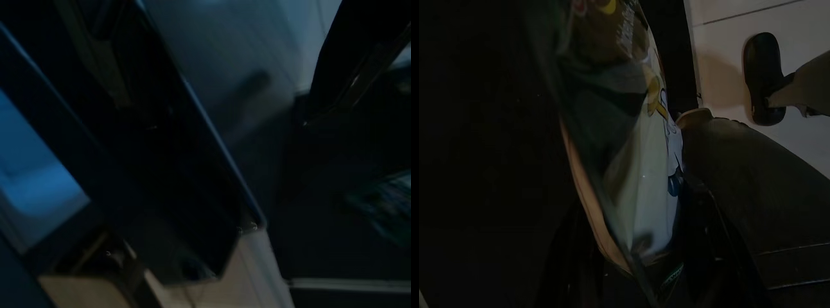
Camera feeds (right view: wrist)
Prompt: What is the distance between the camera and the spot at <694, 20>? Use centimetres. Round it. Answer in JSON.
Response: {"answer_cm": 48}

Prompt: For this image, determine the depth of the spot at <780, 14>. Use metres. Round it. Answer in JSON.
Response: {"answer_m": 0.49}

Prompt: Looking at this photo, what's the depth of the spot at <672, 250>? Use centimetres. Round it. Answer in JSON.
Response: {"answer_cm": 9}

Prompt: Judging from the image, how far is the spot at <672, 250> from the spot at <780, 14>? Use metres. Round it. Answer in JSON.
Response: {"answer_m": 0.58}

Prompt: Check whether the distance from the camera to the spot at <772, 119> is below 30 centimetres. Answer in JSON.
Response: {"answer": false}

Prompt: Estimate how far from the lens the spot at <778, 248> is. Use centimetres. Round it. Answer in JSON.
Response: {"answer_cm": 9}

